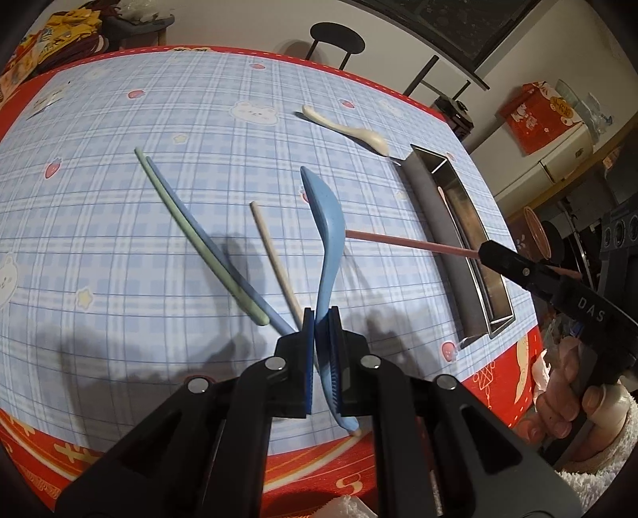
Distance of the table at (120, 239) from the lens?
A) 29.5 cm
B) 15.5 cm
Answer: B
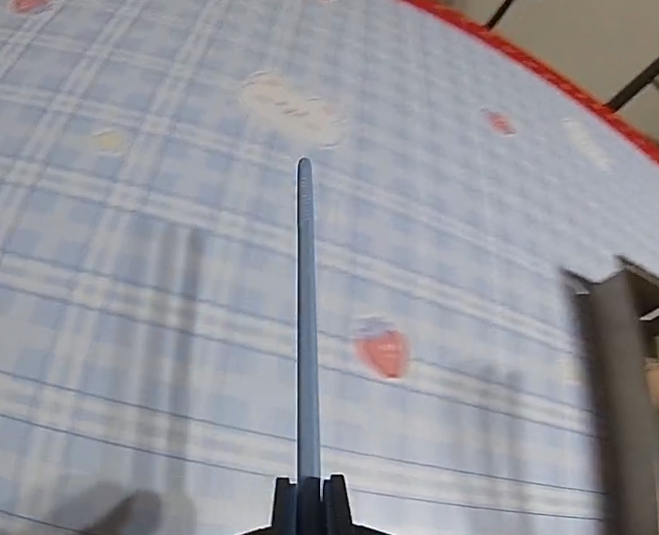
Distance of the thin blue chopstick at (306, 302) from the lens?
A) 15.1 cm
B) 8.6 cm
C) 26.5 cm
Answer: A
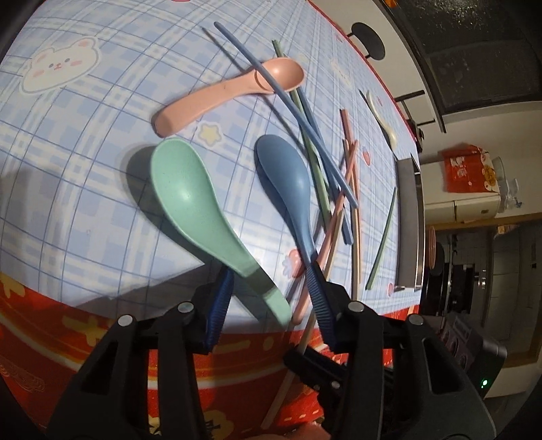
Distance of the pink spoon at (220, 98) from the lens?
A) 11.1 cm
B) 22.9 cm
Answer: A
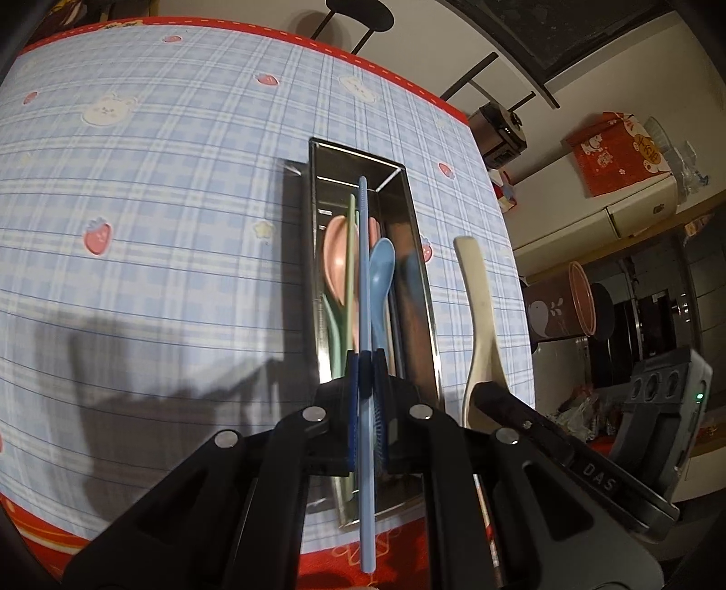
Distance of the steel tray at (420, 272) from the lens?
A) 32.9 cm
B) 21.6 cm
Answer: B
